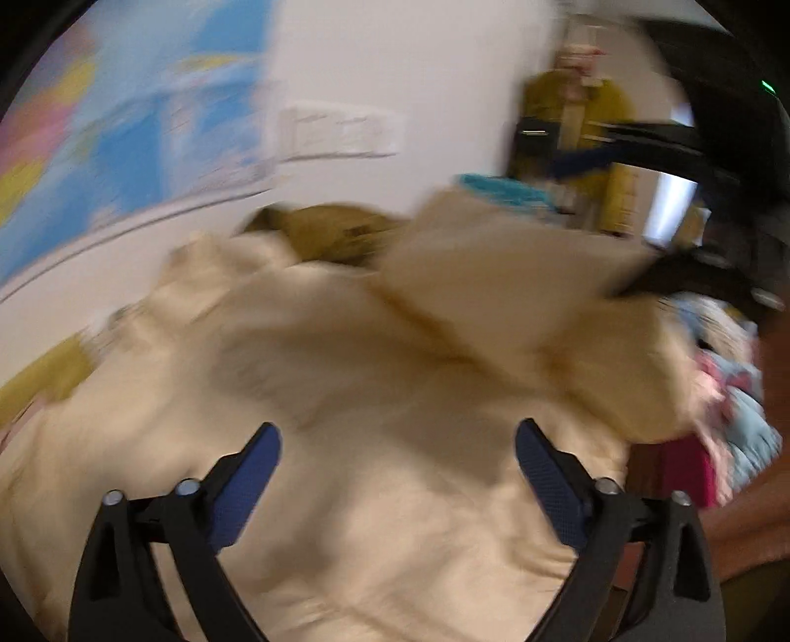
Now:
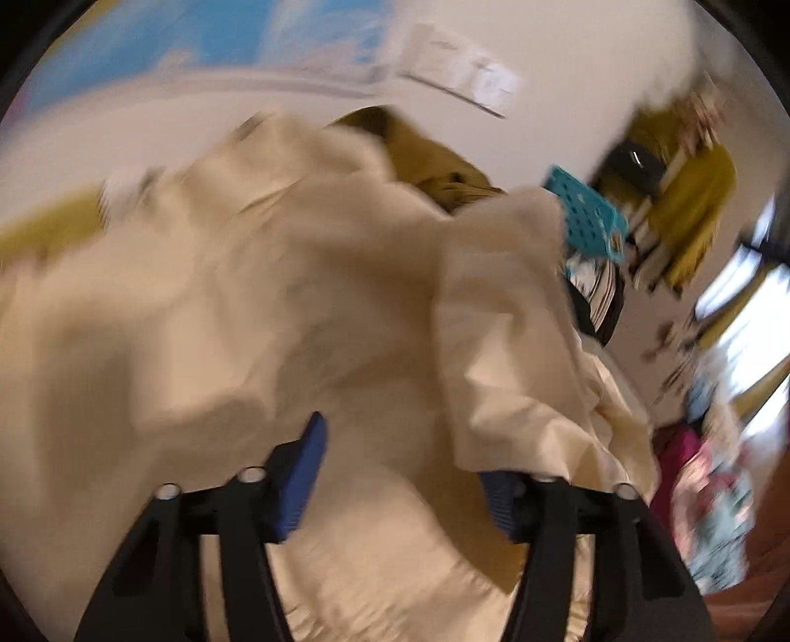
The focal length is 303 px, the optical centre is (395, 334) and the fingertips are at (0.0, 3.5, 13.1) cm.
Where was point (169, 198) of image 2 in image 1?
[137, 327]
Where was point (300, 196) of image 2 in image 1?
[233, 299]
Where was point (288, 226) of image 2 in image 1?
[231, 325]
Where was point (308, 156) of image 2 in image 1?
[229, 266]
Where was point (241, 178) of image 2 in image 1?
[186, 298]
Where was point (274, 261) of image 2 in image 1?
[227, 356]
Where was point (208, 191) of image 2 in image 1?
[165, 315]
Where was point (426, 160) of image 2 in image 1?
[323, 230]
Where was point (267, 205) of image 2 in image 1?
[211, 314]
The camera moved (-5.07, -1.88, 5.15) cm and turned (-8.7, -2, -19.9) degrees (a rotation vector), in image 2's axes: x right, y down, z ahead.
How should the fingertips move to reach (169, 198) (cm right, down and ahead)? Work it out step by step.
In image 1: (137, 327)
Lens distortion: too large to triangulate
Estimated depth ≈ 19.5 cm
Right of the camera ≈ -20.5 cm
Down from the camera ≈ -12.4 cm
From the fingertips = (right, down, depth) - fingertips = (-20.5, -12.4, 19.5) - (0.0, 3.5, 13.1) = (-20.5, -15.9, 6.4) cm
Would the fingertips close on that exact spot? no
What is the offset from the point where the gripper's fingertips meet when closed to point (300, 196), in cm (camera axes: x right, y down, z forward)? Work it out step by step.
In image 1: (233, 299)
Lens distortion: too large to triangulate
Estimated depth ≈ 20.9 cm
Right of the camera ≈ -7.4 cm
Down from the camera ≈ -10.7 cm
From the fingertips = (right, down, depth) - fingertips = (-7.4, -10.7, 20.9) - (0.0, 3.5, 13.1) = (-7.4, -14.2, 7.8) cm
Would the fingertips close on that exact spot? no
